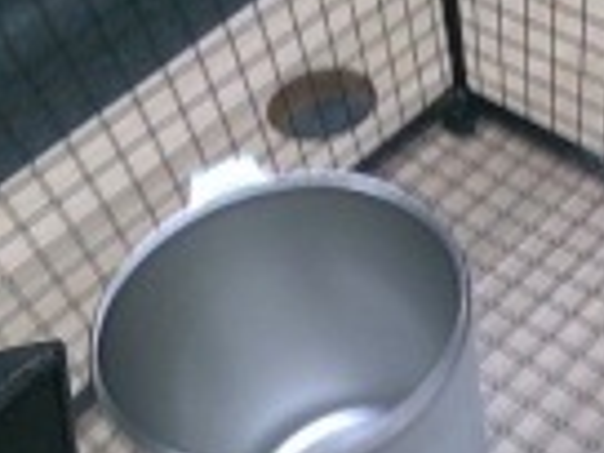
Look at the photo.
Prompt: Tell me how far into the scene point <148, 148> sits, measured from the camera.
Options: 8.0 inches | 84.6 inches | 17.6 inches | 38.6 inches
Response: 17.6 inches

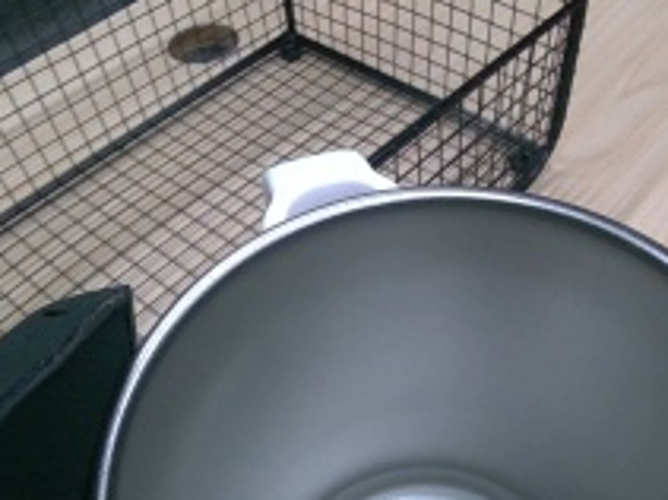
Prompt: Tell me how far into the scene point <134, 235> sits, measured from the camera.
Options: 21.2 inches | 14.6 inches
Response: 14.6 inches

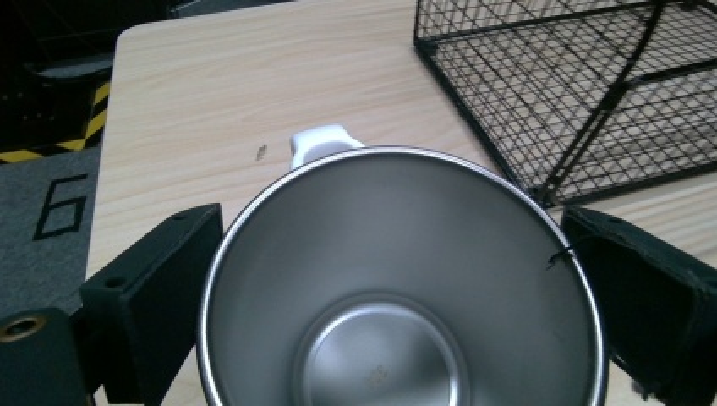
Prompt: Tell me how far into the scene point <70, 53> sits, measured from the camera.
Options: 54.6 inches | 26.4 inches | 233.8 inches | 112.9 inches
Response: 54.6 inches

